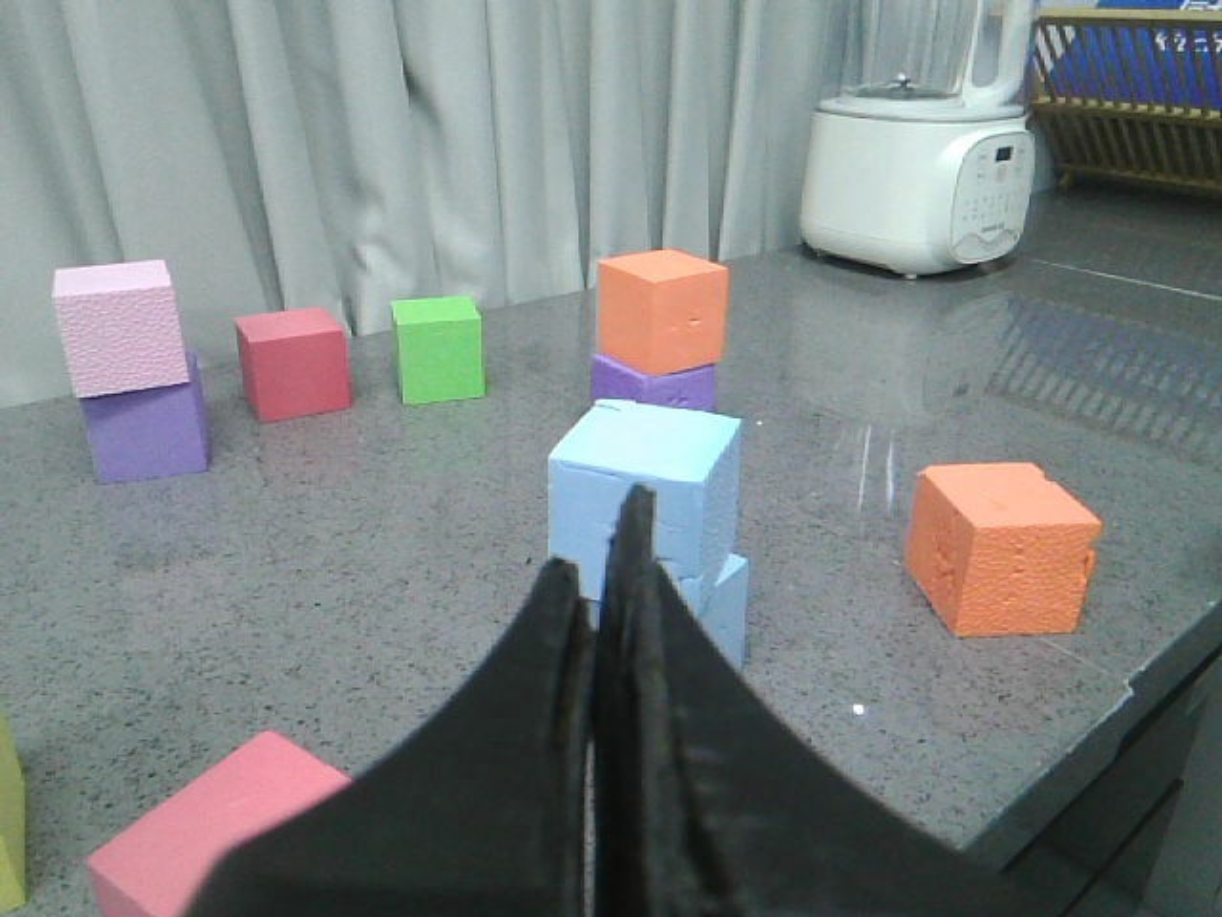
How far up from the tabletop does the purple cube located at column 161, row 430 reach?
2 in
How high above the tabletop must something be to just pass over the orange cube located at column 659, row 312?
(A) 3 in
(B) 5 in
(B)
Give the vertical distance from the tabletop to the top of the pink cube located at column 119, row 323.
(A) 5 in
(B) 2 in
(A)
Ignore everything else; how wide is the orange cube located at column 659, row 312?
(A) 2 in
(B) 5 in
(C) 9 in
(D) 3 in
(D)
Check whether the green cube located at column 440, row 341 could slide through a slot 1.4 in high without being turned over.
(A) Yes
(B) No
(B)
